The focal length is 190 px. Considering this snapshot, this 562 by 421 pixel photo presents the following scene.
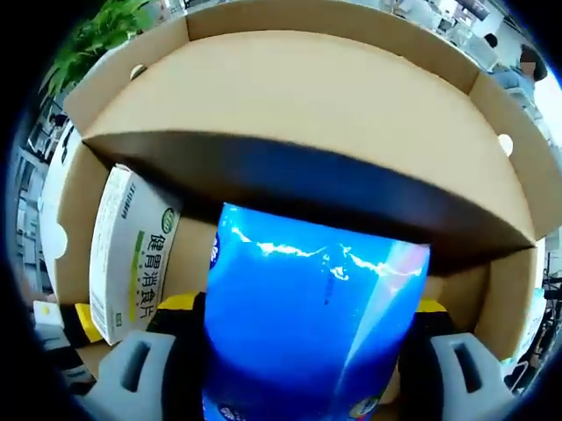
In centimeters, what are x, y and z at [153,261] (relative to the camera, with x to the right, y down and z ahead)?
(-10.1, 3.5, 10.4)

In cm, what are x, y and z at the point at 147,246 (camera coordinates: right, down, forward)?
(-9.8, 2.2, 9.6)

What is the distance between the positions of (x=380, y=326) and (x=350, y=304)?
0.060ft

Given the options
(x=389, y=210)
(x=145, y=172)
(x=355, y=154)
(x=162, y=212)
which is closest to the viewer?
(x=355, y=154)

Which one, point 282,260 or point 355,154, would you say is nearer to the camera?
point 355,154

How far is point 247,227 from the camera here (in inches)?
2.68

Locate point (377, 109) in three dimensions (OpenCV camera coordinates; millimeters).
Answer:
(28, -35, 51)

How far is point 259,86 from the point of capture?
5.3 centimetres

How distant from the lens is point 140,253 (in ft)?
0.293

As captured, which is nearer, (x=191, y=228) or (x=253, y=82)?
(x=253, y=82)

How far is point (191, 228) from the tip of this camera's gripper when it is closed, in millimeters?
99

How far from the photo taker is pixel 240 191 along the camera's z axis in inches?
3.26

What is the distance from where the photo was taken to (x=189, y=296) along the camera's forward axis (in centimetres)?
8.8

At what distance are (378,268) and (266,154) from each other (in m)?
0.056

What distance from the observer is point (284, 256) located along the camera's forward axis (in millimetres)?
64

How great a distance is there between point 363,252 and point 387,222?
0.020 m

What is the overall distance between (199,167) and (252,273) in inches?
1.86

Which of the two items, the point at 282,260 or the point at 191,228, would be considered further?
the point at 191,228

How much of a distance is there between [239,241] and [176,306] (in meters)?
0.058

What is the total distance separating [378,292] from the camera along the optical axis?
2.38 inches

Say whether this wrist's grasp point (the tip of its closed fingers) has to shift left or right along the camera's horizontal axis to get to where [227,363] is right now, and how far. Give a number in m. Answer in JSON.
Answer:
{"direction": "left", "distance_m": 0.039}

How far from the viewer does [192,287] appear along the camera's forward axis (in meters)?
0.118

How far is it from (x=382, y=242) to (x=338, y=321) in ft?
0.113

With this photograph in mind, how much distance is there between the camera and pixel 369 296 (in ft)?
0.197

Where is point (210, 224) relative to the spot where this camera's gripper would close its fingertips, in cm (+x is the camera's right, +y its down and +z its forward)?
(-7.2, -4.7, 0.1)

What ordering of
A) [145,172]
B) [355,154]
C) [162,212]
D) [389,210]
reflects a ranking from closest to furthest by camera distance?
[355,154], [389,210], [145,172], [162,212]
